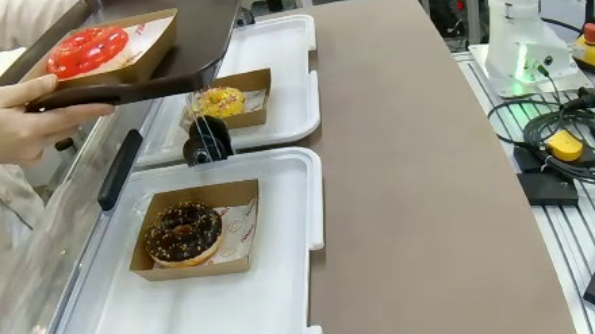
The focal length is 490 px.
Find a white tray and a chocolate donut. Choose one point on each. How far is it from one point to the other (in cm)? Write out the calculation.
White tray: at (279, 43), depth ≈ 91.4 cm
Chocolate donut: at (183, 237), depth ≈ 55.8 cm
Gap in the image plane ≈ 39.4 cm
Depth gap = 91.4 - 55.8 = 35.6 cm
Straight-line distance = √(gap in the image plane² + depth gap²) = √(39.4² + 35.6²) = 53.1 cm
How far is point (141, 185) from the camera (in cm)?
67.8
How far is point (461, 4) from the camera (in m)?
2.414
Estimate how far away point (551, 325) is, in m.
0.382
